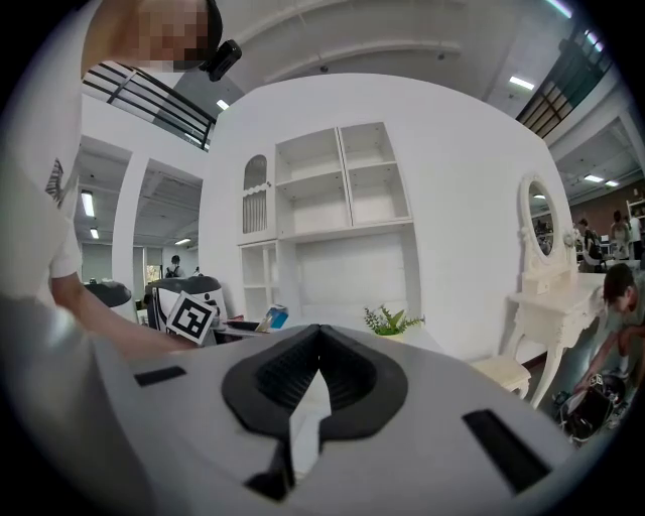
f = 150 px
Q1. So how far away from us is the spot at column 230, row 143 in this picture?
A1. Approximately 147.5 cm.

Q2. Is the spot at column 226, row 170 farther from the camera than the box at column 272, row 318, or is it the other way around?
A2. The spot at column 226, row 170.

Q3. Camera distance of the spot at column 405, row 190?
A3. Approximately 65.3 cm.

